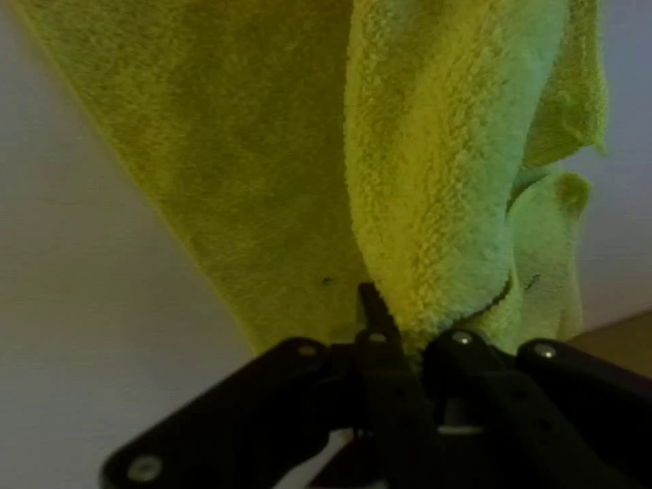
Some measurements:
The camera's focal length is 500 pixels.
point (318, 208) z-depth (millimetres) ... 233
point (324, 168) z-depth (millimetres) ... 224
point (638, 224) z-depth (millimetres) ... 275
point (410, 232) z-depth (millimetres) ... 144
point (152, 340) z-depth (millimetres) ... 282
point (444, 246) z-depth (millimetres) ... 140
